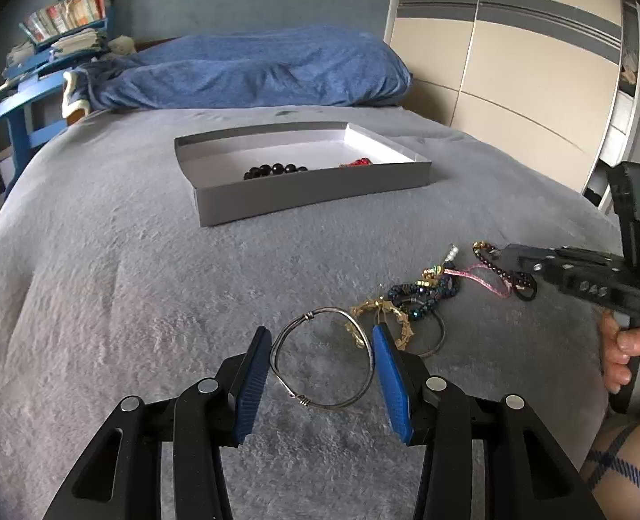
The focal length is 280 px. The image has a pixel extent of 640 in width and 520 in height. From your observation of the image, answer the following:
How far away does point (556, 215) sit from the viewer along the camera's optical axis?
1.227 ft

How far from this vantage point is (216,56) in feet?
2.777

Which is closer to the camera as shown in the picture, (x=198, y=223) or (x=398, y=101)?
(x=198, y=223)

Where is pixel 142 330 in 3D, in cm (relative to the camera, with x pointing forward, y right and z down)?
(13.5, -10.5, 4.1)

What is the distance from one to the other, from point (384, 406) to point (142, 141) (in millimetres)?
577

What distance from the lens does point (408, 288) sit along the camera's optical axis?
0.592 ft

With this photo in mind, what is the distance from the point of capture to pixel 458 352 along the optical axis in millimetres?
145

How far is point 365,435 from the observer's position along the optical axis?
0.349 feet

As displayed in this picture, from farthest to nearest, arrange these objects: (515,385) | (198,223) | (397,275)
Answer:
(198,223), (397,275), (515,385)

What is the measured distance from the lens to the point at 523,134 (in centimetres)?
99.3

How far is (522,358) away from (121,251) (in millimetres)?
312

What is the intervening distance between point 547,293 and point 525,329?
76 mm

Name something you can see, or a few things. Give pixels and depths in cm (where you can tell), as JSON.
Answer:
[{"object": "blue pillow", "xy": [257, 73], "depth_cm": 82.5}, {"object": "black bead bracelet", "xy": [274, 170]}, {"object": "silver wire bangle", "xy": [324, 399]}, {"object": "grey shallow box", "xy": [310, 196], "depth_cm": 25.6}, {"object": "grey blanket", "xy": [123, 283], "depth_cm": 15.9}]

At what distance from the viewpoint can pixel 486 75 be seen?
1054 mm

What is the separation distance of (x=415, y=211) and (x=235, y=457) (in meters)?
0.275

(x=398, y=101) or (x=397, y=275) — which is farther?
(x=398, y=101)

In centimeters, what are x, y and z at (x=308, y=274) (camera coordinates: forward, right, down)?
(18.9, -0.8, 1.0)

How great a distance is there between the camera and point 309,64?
0.916 metres
